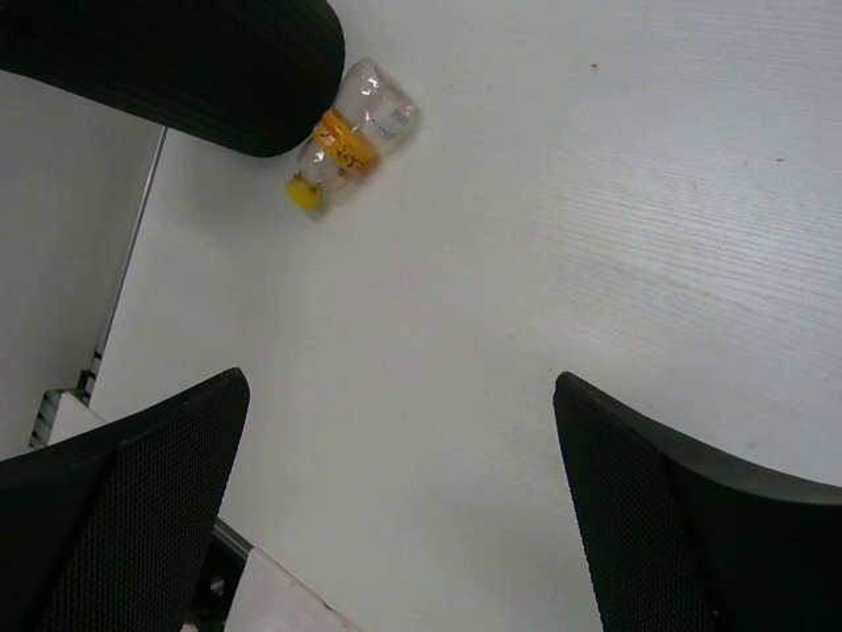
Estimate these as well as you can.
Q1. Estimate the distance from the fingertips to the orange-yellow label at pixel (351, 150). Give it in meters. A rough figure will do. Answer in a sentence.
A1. The orange-yellow label at pixel (351, 150) sits 0.36 meters from the gripper's fingertips.

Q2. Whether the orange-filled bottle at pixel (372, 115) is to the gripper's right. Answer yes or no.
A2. no

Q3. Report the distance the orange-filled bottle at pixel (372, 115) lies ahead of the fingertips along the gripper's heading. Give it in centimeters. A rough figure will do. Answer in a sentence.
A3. The fingertips would draw even with the orange-filled bottle at pixel (372, 115) after a forward move of 35 centimeters.

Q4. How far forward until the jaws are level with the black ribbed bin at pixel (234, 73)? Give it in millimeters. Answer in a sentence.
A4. The gripper's remaining advance to be level with the black ribbed bin at pixel (234, 73) is 349 millimeters.

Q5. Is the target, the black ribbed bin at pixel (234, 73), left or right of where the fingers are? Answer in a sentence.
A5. Horizontally, the black ribbed bin at pixel (234, 73) is offset from the gripper to the left.

